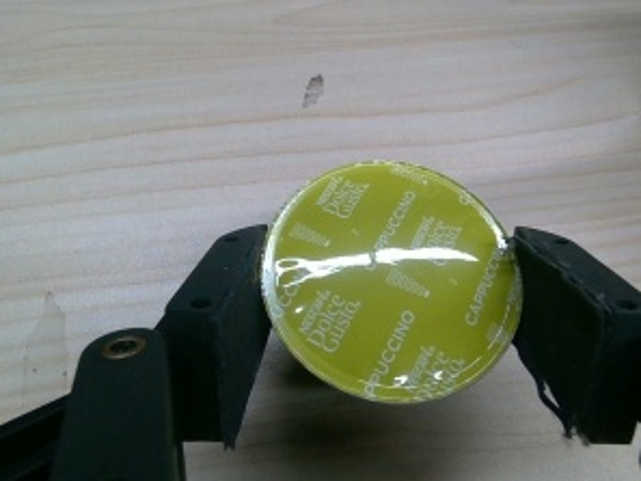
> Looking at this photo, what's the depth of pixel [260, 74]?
6.7 in
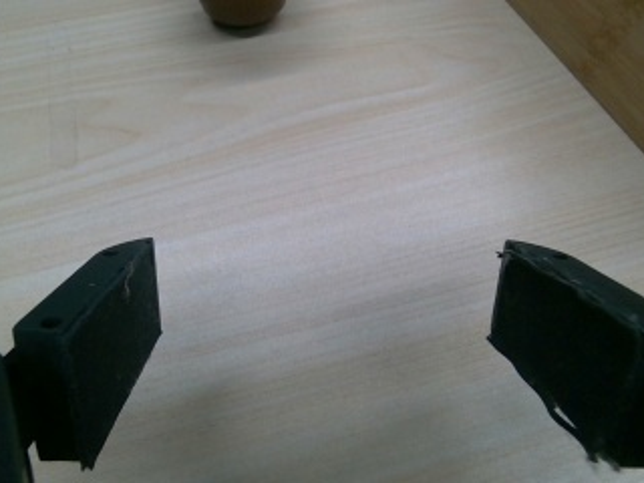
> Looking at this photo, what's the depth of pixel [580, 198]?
5.9 in
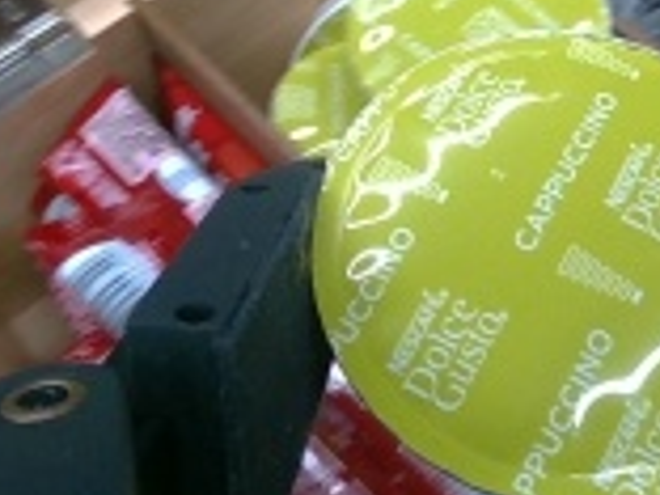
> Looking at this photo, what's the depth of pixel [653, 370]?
3.0 in
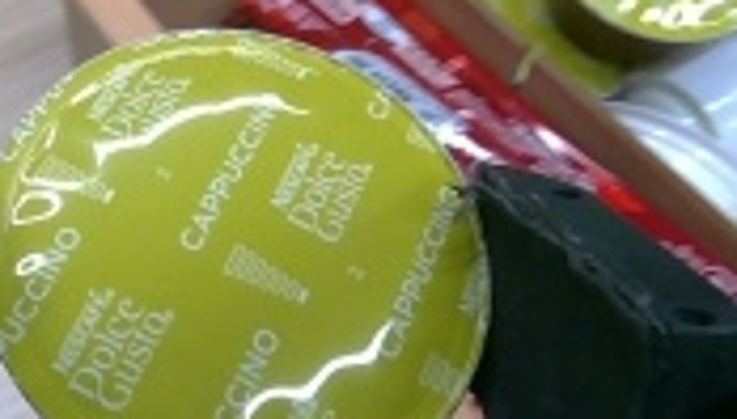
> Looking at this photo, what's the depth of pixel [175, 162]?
3.5 in
